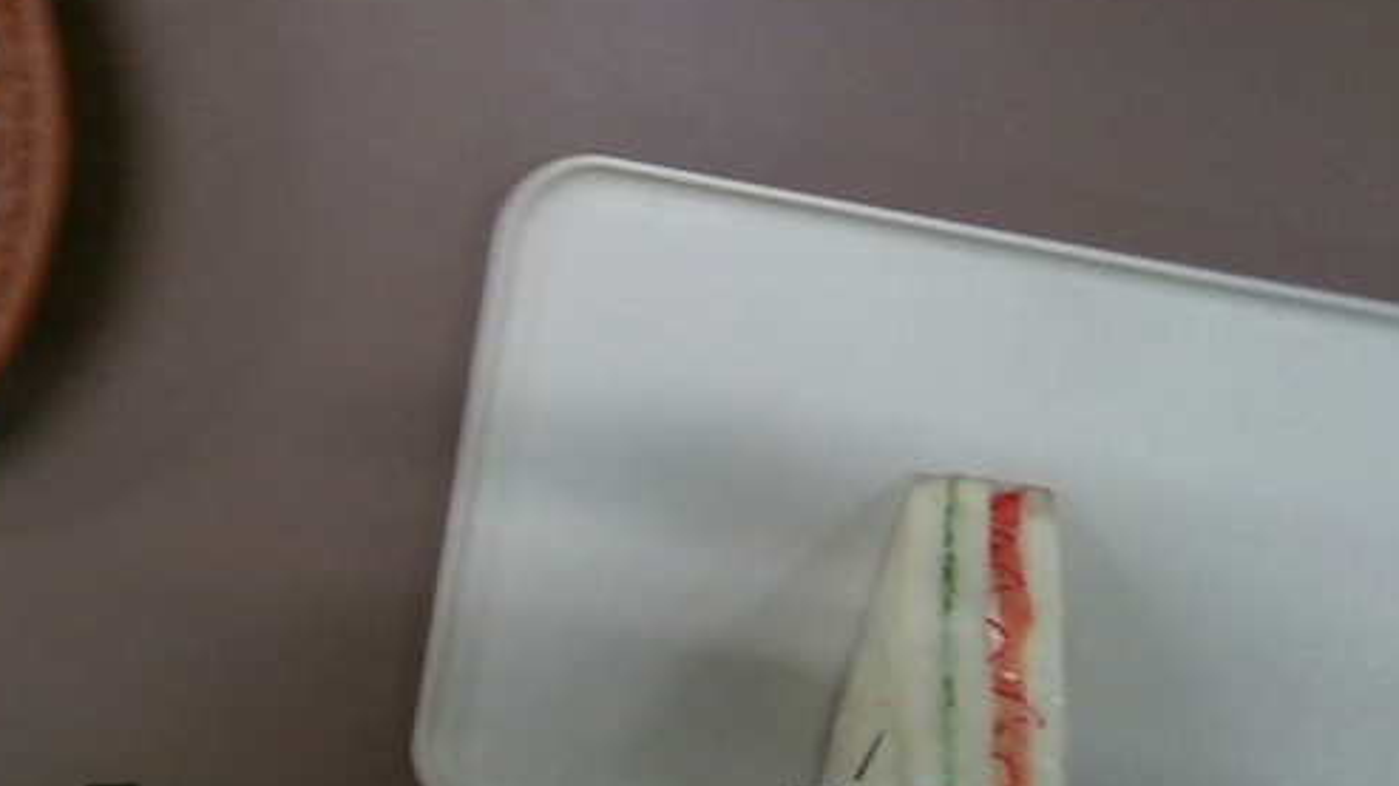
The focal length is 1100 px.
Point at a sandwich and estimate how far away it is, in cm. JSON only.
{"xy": [974, 705], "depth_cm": 34.7}
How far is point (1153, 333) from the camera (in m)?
0.372
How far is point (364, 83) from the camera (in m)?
0.389
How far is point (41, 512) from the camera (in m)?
0.445
